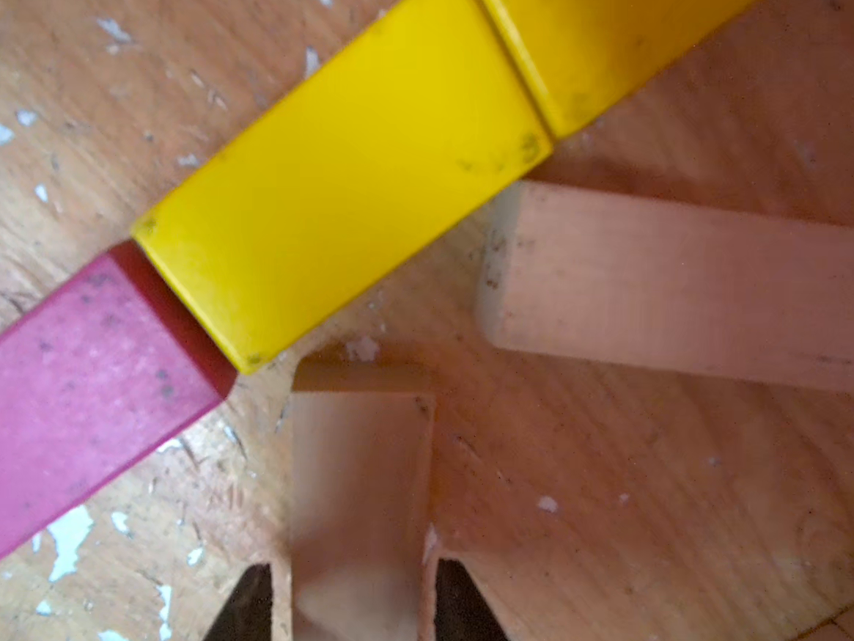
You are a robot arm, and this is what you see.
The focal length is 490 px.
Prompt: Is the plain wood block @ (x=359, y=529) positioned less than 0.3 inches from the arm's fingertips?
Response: no

